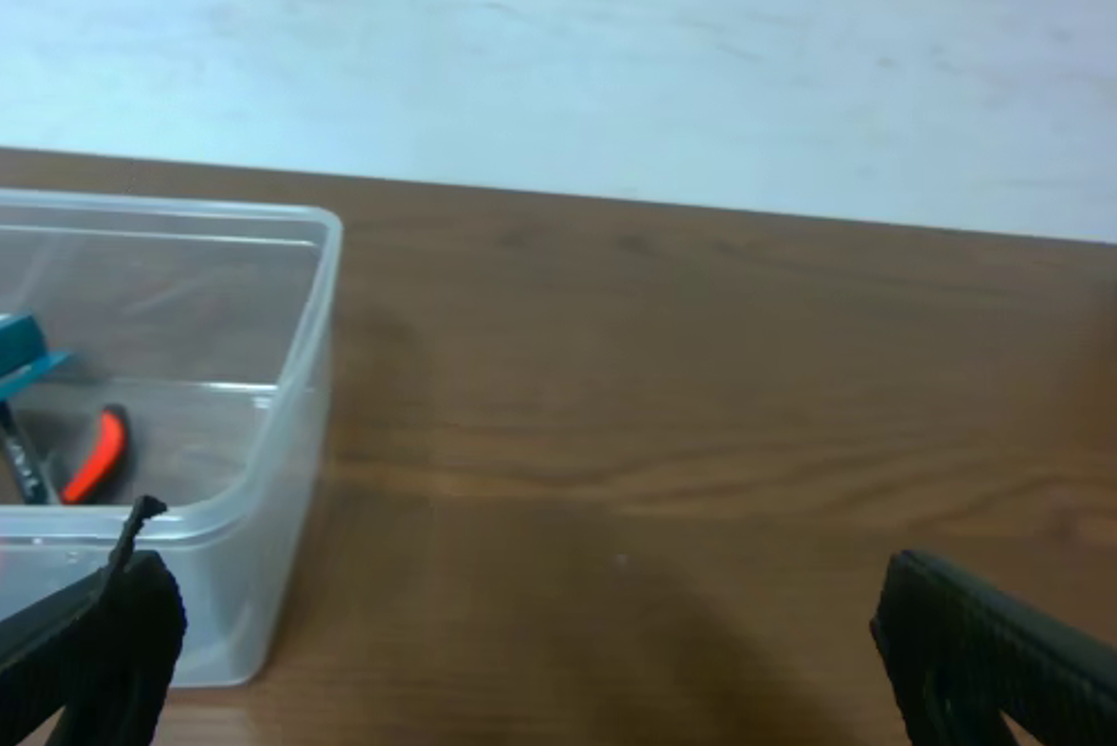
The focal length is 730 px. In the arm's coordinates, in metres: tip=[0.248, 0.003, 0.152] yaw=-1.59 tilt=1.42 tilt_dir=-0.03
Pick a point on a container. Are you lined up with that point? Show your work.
Container: at (176, 289)
Going straight down, the gripper lands: below the picture
Gap right in the picture ≈ -0.160 m
Gap up in the picture ≈ 0.240 m
Picture right, in the arm's axes = (cos(yaw), sin(yaw)) = (cos(-1.59), sin(-1.59)) = (-0.019, -1.000)
Picture up, in the arm's axes = (-sin(yaw), cos(yaw)) = (1.000, -0.019)
Move = gap right × picture right + gap up × picture up = -0.160 × (-0.019, -1.000) + 0.240 × (1.000, -0.019) = (0.243, 0.155) m
Target = tip + move = (0.248, 0.003) + (0.243, 0.155) = (0.491, 0.158) m
Distance to move = √(0.243² + 0.155²) = 0.288 m
Lined up (within 0.02 m)? 0.288 ≥ 0.02, so no
